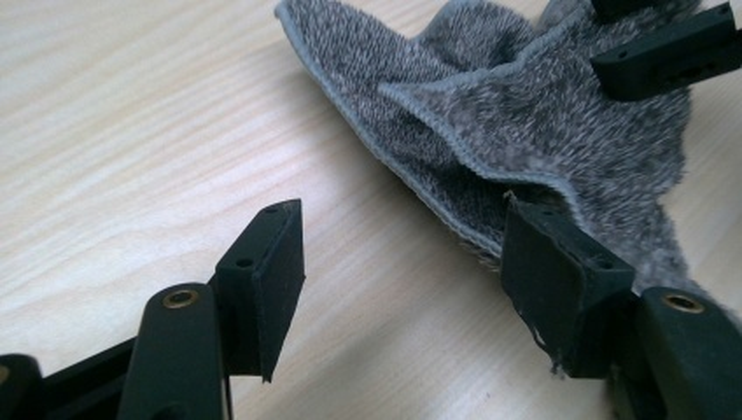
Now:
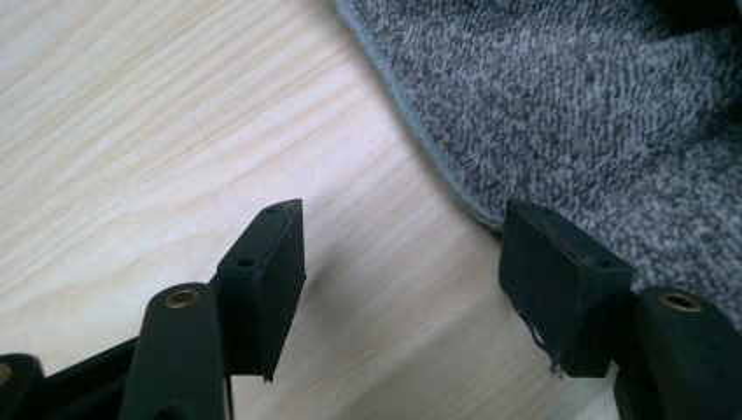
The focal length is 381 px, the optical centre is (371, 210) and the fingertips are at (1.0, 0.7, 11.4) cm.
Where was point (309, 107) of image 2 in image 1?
[288, 159]
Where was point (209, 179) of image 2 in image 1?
[203, 207]
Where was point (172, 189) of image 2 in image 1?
[169, 214]
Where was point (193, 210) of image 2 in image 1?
[188, 232]
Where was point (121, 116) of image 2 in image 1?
[123, 150]
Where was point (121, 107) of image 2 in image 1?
[123, 142]
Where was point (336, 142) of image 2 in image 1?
[309, 187]
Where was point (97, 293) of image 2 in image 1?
[96, 297]
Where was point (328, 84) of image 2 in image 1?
[303, 143]
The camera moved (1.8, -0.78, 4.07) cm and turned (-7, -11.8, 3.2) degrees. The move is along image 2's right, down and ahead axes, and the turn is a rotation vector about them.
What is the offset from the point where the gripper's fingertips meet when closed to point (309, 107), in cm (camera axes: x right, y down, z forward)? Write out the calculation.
Same point in image 1: (288, 159)
Lens distortion: small
Corrected for the turn = (288, 159) rotated by (7, 11.8, -3.2) degrees = (363, 115)
Parallax in x = 363 - 309 = 54 px
Pixels from centre = 363 - 371 = -8 px
Depth = (focal length · move right - pixels from centre · move ahead) / parallax = (381 · 1.8 - (-8) · 4.07) / 54 = (685.8 - (-32.56)) / 54 = 718.36 / 54 = 13.3 cm
Right of the camera = (x - centre x) · depth / focal length = (309 - 371) · 13.3 / 381 = -2.2 cm
Down from the camera = (y - centre y) · depth / focal length = (107 - 210) · 13.3 / 381 = -3.6 cm
From the fingertips = (right, down, depth) - fingertips = (-2.2, -3.6, 13.3) - (1.0, 0.7, 11.4) = (-3.2, -4.3, 1.9) cm
Would the fingertips close on that exact spot? no
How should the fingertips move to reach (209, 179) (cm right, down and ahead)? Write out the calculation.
Same point in image 1: (203, 207)
Lens distortion: small
Corrected for the turn = (203, 207) rotated by (7, 11.8, -3.2) degrees = (288, 169)
Parallax in x = 288 - 209 = 79 px
Pixels from centre = 288 - 371 = -83 px
Depth = (focal length · move right - pixels from centre · move ahead) / parallax = (381 · 1.8 - (-83) · 4.07) / 79 = (685.8 - (-337.81)) / 79 = 1023.61 / 79 = 13.0 cm
Right of the camera = (x - centre x) · depth / focal length = (209 - 371) · 13.0 / 381 = -5.5 cm
Down from the camera = (y - centre y) · depth / focal length = (179 - 210) · 13.0 / 381 = -1.1 cm
From the fingertips = (right, down, depth) - fingertips = (-5.5, -1.1, 13.0) - (1.0, 0.7, 11.4) = (-6.5, -1.8, 1.6) cm
Would the fingertips close on that exact spot? no
